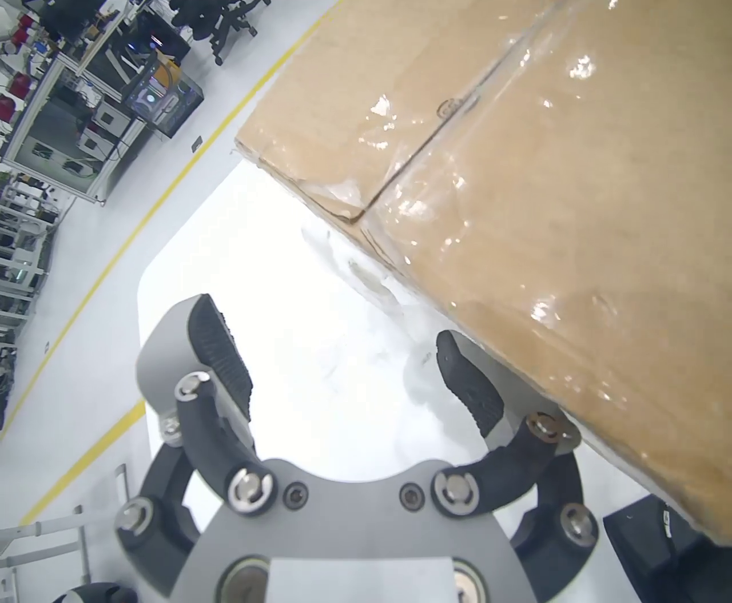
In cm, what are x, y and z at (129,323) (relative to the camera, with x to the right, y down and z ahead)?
(-153.4, 12.7, 178.6)

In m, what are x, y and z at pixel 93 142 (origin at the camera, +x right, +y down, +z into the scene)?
(-2.453, -1.519, 2.339)

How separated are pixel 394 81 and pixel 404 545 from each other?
0.151 metres

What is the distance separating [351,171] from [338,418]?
0.734ft

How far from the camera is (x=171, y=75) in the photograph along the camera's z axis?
2.004m

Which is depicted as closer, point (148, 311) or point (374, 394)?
point (374, 394)

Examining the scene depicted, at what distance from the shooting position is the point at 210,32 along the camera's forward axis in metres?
2.151

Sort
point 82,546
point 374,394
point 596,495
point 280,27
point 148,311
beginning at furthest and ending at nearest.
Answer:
point 280,27 > point 82,546 > point 148,311 > point 374,394 > point 596,495

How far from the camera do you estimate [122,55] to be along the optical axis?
6.461ft

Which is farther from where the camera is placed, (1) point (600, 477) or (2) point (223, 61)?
(2) point (223, 61)

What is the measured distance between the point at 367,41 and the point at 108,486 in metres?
2.314

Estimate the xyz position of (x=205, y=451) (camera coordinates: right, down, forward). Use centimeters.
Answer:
(-3.7, 3.7, 6.6)

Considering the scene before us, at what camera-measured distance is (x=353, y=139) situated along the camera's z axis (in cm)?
11.2

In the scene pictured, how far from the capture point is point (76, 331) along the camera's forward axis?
2.244m

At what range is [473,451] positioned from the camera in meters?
0.203

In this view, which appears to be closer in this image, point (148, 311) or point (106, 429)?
point (148, 311)

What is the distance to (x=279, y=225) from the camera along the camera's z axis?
36.6 centimetres

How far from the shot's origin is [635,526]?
0.145 metres

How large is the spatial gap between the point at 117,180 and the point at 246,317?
358.8cm

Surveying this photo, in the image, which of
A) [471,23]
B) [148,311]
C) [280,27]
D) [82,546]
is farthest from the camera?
[280,27]

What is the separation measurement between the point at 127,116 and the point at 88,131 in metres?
0.382

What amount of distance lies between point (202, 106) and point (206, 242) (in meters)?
2.494

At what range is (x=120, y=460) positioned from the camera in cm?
147.2
